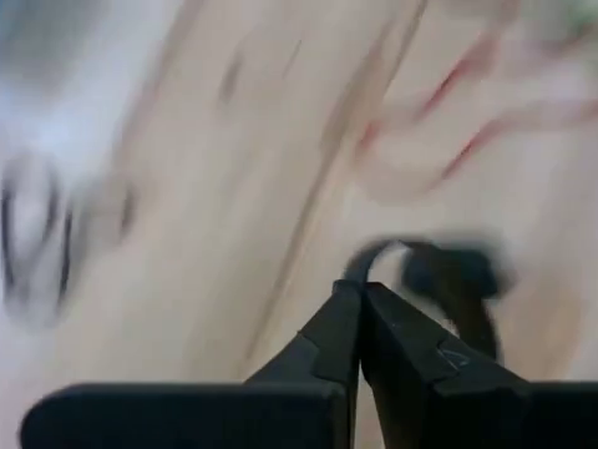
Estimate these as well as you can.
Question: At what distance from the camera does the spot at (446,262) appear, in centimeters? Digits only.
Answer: 19.5

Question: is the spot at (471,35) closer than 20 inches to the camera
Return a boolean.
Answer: true

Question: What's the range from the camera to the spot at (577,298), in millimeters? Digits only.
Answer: 184

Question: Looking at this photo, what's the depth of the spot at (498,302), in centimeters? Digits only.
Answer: 19.0

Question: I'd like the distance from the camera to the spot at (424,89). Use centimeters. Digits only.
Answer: 20.9

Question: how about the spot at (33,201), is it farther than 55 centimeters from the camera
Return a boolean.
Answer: false

